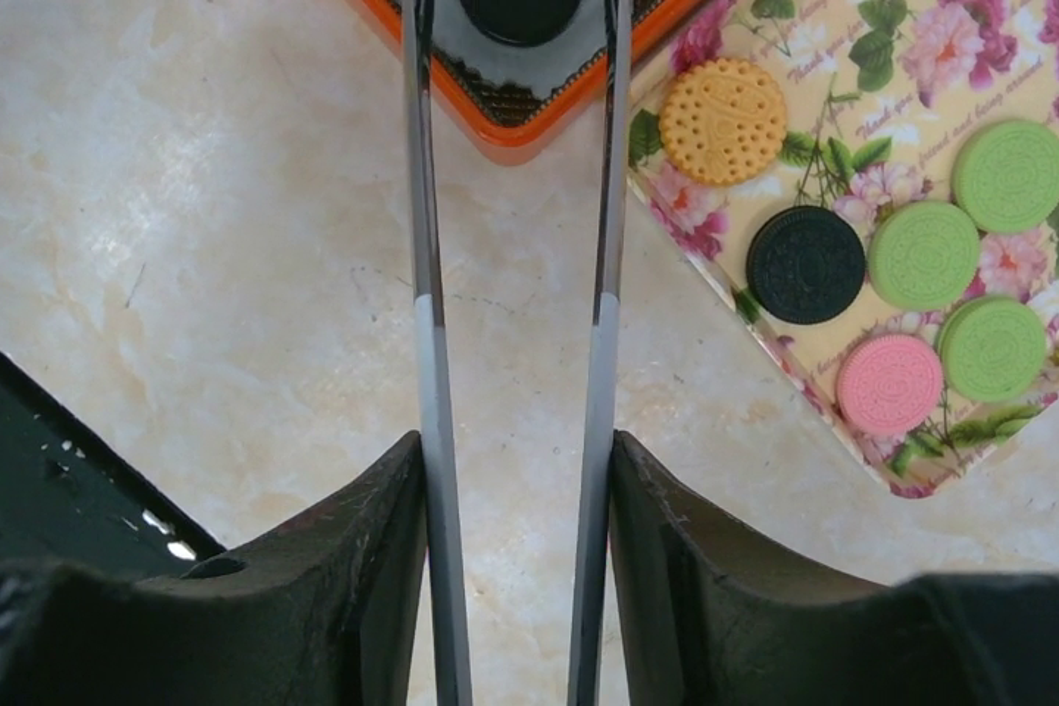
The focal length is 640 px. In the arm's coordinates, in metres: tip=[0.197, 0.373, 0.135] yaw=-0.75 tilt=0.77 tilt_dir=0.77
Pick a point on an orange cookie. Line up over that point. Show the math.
Orange cookie: pixel (722, 113)
Spot straight below the gripper: (512, 376)
Gap right in the picture ≈ 0.079 m
Gap up in the picture ≈ 0.103 m
Picture right, in the arm's axes = (cos(yaw), sin(yaw)) = (cos(-0.75), sin(-0.75)) = (0.732, -0.682)
Picture up, in the arm's axes = (-sin(yaw), cos(yaw)) = (0.682, 0.732)
Move = gap right × picture right + gap up × picture up = 0.079 × (0.732, -0.682) + 0.103 × (0.682, 0.732) = (0.128, 0.022) m
Goal = tip + move = (0.197, 0.373) + (0.128, 0.022) = (0.325, 0.395) m
Distance to move = √(0.128² + 0.022²) = 0.130 m
Lined up to begin with (within 0.02 m)? 0.130 ≥ 0.02, so no
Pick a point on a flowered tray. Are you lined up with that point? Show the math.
Flowered tray: pixel (903, 72)
Spot straight below the gripper: (512, 376)
Gap right in the picture ≈ 0.154 m
Gap up in the picture ≈ 0.123 m
Picture right, in the arm's axes = (cos(yaw), sin(yaw)) = (cos(-0.75), sin(-0.75)) = (0.732, -0.682)
Picture up, in the arm's axes = (-sin(yaw), cos(yaw)) = (0.682, 0.732)
Move = gap right × picture right + gap up × picture up = 0.154 × (0.732, -0.682) + 0.123 × (0.682, 0.732) = (0.197, -0.015) m
Goal = tip + move = (0.197, 0.373) + (0.197, -0.015) = (0.394, 0.358) m
Distance to move = √(0.197² + (-0.015)²) = 0.198 m
Lined up (within 0.02 m)? 0.198 ≥ 0.02, so no
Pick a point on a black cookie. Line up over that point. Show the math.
Black cookie: pixel (805, 256)
Spot straight below the gripper: (512, 376)
Gap right in the picture ≈ 0.114 m
Gap up in the picture ≈ 0.050 m
Picture right, in the arm's axes = (cos(yaw), sin(yaw)) = (cos(-0.75), sin(-0.75)) = (0.732, -0.682)
Picture up, in the arm's axes = (-sin(yaw), cos(yaw)) = (0.682, 0.732)
Move = gap right × picture right + gap up × picture up = 0.114 × (0.732, -0.682) + 0.050 × (0.682, 0.732) = (0.118, -0.041) m
Goal = tip + move = (0.197, 0.373) + (0.118, -0.041) = (0.315, 0.332) m
Distance to move = √(0.118² + (-0.041)²) = 0.125 m
Lined up to begin with (within 0.02 m)? 0.125 ≥ 0.02, so no
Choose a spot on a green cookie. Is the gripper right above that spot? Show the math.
Green cookie: pixel (1012, 161)
Spot straight below the gripper: (512, 376)
Gap right in the picture ≈ 0.197 m
Gap up in the picture ≈ 0.089 m
Picture right, in the arm's axes = (cos(yaw), sin(yaw)) = (cos(-0.75), sin(-0.75)) = (0.732, -0.682)
Picture up, in the arm's axes = (-sin(yaw), cos(yaw)) = (0.682, 0.732)
Move = gap right × picture right + gap up × picture up = 0.197 × (0.732, -0.682) + 0.089 × (0.682, 0.732) = (0.205, -0.069) m
Goal = tip + move = (0.197, 0.373) + (0.205, -0.069) = (0.402, 0.304) m
Distance to move = √(0.205² + (-0.069)²) = 0.216 m
Lined up (within 0.02 m)? 0.216 ≥ 0.02, so no
